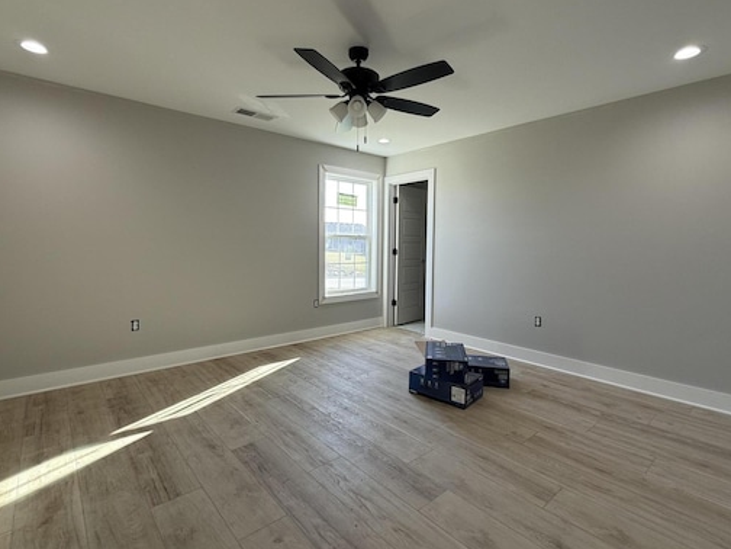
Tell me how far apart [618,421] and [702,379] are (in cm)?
95

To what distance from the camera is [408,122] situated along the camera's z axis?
3.89 m

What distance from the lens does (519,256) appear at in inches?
163

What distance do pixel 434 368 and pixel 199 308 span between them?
262 cm

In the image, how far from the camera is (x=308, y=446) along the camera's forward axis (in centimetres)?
237

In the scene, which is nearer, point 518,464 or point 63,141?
point 518,464

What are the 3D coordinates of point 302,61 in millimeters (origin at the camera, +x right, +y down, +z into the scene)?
(-466, -1565, 2592)

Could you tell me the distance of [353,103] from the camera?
2532 mm

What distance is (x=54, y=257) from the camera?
314 cm

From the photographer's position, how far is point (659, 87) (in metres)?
3.05

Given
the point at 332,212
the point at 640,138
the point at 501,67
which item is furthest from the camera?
the point at 332,212

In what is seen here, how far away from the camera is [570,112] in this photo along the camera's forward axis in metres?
3.65

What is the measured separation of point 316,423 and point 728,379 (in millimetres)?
3253

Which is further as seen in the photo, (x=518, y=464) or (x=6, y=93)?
(x=6, y=93)

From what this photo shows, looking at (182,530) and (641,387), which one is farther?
(641,387)

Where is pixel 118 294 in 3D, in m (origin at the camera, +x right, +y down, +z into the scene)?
(-2.40, 0.18, 3.48)

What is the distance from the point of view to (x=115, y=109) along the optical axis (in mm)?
3340

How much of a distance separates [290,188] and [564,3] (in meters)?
3.34

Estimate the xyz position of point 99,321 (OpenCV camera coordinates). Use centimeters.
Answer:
(-251, 43, 339)

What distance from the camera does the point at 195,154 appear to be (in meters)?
3.82

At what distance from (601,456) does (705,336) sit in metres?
1.62

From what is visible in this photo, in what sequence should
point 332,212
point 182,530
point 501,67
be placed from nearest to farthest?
1. point 182,530
2. point 501,67
3. point 332,212

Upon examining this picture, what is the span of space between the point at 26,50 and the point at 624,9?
12.9ft
